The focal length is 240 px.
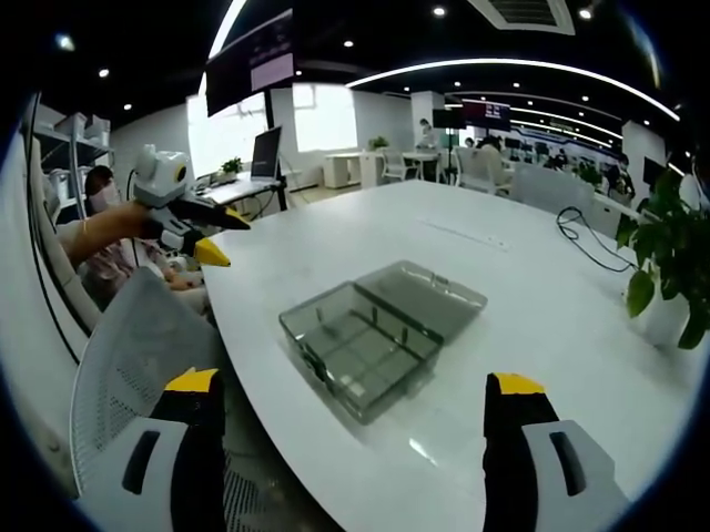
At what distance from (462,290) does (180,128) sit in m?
5.119

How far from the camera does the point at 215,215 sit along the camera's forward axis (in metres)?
0.300

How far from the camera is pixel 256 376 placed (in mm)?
249

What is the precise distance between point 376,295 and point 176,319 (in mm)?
285

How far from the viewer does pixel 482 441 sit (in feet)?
0.511

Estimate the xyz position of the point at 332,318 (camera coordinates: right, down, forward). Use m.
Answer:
(-0.034, 0.068, 0.331)

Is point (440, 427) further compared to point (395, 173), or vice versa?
point (395, 173)

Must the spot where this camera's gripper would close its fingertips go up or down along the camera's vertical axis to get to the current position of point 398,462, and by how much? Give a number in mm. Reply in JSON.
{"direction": "down", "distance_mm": 110}

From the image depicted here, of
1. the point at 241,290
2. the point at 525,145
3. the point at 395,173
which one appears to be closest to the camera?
the point at 241,290

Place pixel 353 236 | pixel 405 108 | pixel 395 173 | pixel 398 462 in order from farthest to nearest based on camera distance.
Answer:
pixel 405 108 > pixel 395 173 > pixel 353 236 > pixel 398 462

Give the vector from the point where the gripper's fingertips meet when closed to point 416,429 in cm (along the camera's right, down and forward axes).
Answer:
(5.5, 9.1, 5.8)

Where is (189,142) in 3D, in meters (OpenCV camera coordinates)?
(-3.159, -2.444, 3.113)

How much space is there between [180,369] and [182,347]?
0.038 metres

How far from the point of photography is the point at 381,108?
503.6 centimetres

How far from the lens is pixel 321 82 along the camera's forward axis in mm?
4058

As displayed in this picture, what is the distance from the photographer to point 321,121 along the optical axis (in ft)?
14.652

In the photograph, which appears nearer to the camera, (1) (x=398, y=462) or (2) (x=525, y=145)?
(1) (x=398, y=462)

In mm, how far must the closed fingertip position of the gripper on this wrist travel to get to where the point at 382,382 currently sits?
128

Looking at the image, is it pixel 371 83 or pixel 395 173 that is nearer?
pixel 395 173

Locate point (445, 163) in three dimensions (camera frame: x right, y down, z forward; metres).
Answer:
(1.565, -1.877, 3.574)

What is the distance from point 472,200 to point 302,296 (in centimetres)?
83.0

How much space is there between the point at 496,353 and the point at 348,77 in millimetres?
6076

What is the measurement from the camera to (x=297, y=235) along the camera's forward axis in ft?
2.061

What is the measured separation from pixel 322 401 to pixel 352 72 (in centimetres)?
591.4

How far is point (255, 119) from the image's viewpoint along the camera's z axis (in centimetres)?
367.8

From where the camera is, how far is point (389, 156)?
134.00 inches

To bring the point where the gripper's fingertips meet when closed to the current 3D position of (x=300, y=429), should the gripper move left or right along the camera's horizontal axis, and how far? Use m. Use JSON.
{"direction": "left", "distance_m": 0.059}
